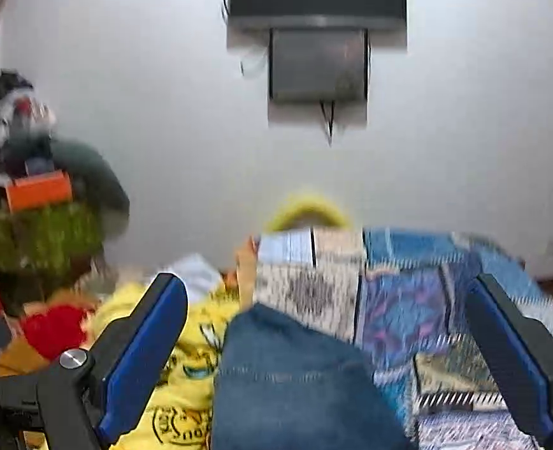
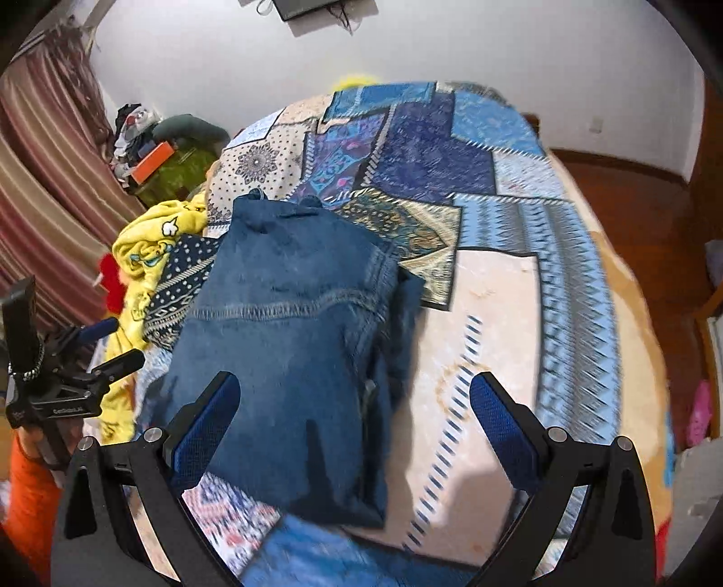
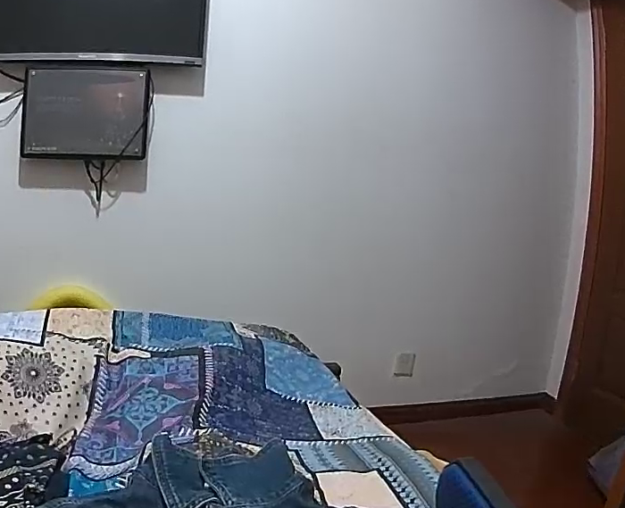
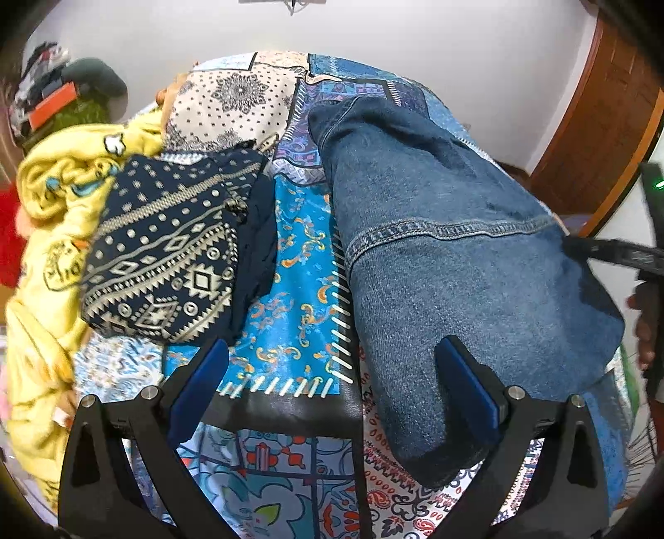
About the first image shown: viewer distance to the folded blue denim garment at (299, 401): 0.5 m.
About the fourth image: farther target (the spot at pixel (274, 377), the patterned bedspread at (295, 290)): The patterned bedspread at (295, 290).
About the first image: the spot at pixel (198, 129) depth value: 1.6 m.
